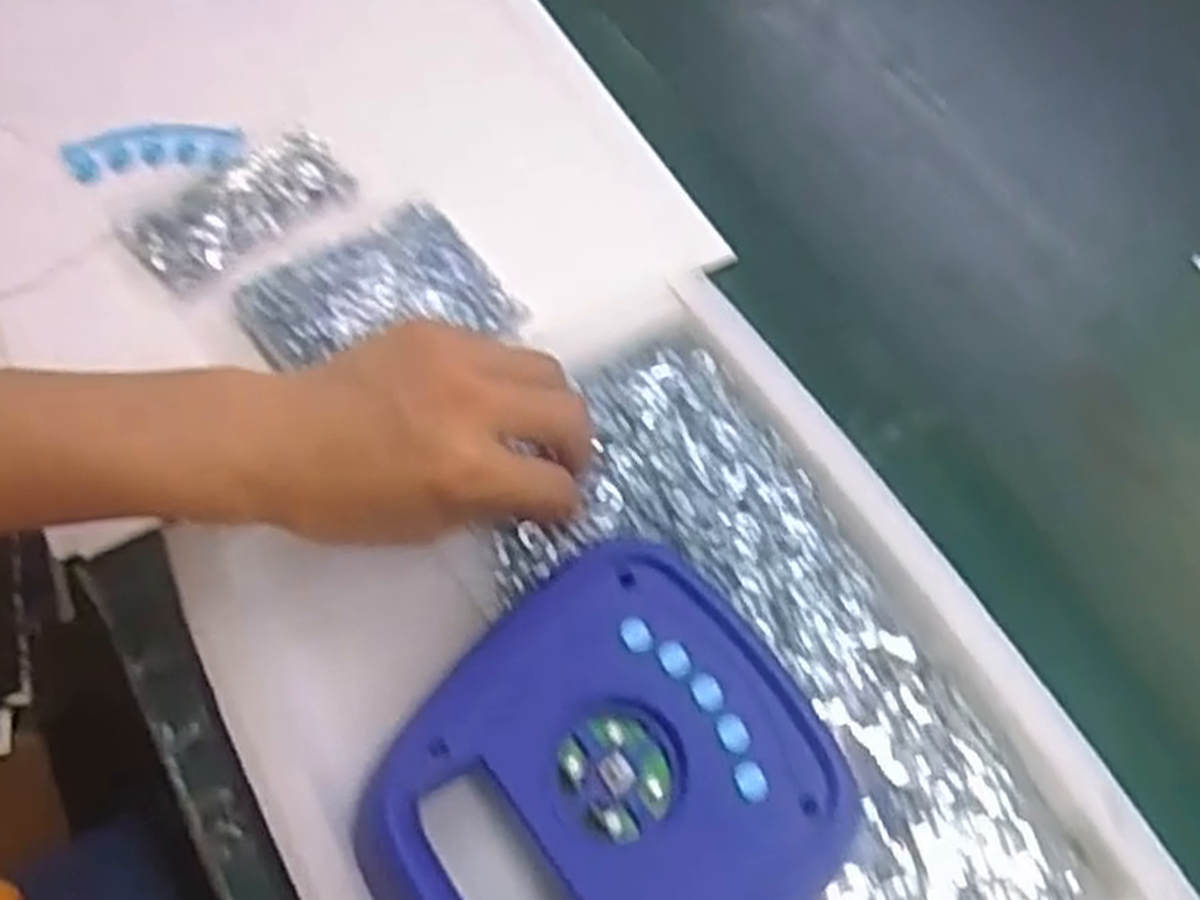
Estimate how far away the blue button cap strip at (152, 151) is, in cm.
64.7
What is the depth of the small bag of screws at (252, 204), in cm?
62.3
